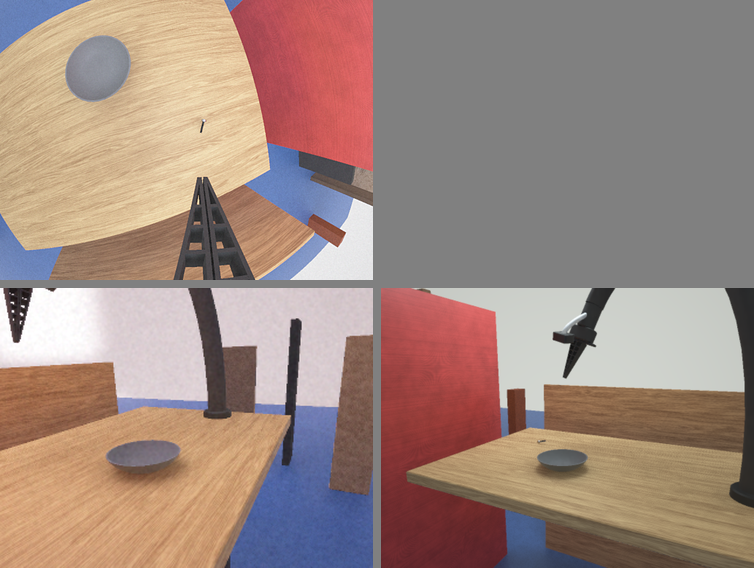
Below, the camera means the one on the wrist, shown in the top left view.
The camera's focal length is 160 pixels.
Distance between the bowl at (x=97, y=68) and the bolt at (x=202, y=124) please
I get 25.1 cm.
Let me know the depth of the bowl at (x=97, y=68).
The depth is 27.1 cm.
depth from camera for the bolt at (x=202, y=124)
The bolt at (x=202, y=124) sits about 34.4 cm away.
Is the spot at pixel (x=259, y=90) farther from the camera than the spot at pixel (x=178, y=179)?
yes
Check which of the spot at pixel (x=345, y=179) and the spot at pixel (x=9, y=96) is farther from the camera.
Looks like the spot at pixel (x=345, y=179).
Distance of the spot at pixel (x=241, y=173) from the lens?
Depth: 39.9 cm.
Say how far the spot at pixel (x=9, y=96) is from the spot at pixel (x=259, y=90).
Close to 81.5 cm.
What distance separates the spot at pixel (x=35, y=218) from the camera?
Roughly 26.6 cm.
